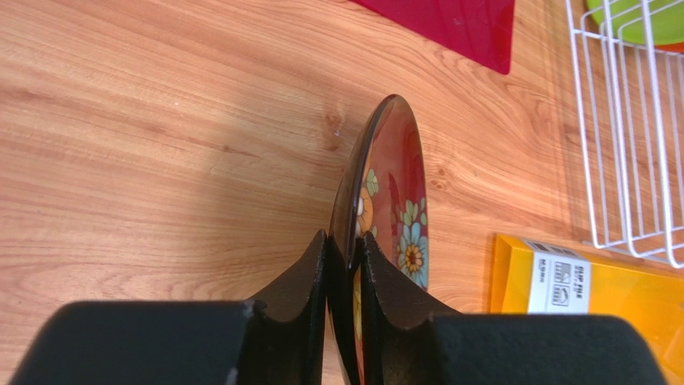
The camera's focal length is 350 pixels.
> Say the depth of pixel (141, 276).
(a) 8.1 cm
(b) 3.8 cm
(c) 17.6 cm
c
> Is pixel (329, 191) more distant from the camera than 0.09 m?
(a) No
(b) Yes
b
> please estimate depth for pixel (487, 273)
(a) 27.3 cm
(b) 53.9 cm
a
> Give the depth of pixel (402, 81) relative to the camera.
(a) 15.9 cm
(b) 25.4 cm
b
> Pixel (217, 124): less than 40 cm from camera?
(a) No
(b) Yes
b
